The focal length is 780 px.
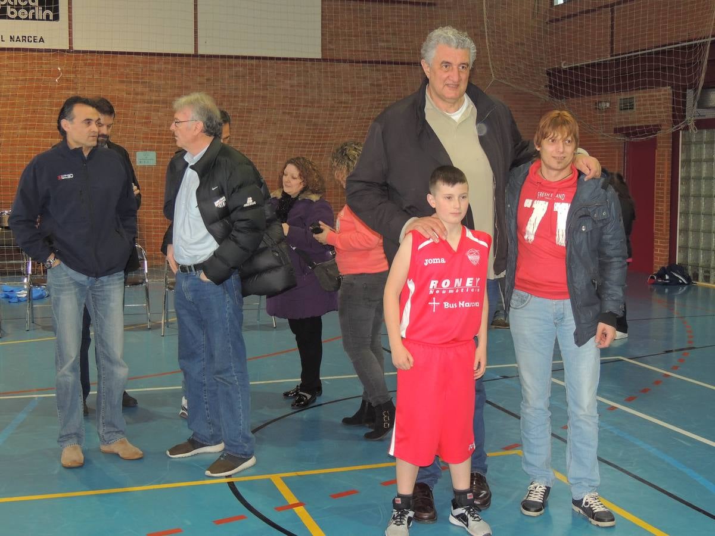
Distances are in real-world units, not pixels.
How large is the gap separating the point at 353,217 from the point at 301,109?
10033mm

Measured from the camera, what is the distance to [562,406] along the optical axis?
5.50 metres

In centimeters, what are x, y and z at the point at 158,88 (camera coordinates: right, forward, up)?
(-352, 1383, 317)

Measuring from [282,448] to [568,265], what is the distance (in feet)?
7.02

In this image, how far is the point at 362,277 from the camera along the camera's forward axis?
15.9ft

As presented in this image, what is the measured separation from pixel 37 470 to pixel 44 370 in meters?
2.48

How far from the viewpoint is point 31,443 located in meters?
4.79

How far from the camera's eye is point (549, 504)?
3.85 meters

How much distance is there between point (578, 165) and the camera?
11.9 ft

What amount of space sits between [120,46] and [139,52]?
0.33m

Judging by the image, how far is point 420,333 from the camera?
3357 mm

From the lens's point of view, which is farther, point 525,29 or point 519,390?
point 525,29

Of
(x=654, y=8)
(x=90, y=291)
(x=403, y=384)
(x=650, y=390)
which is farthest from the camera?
(x=654, y=8)

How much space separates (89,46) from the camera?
43.8 feet

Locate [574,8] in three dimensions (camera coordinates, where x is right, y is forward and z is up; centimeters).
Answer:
(391, 1412, 468)

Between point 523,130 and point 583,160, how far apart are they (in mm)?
12680

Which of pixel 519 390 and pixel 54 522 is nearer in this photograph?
pixel 54 522

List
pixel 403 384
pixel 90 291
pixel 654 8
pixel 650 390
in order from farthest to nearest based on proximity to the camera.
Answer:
pixel 654 8 → pixel 650 390 → pixel 90 291 → pixel 403 384

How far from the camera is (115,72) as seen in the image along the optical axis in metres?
13.6

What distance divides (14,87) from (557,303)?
12135 mm

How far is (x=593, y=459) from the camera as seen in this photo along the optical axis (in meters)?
3.64

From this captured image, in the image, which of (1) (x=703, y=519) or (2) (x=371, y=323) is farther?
(2) (x=371, y=323)

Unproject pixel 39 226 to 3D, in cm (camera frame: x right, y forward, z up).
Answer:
(-186, 456, 24)
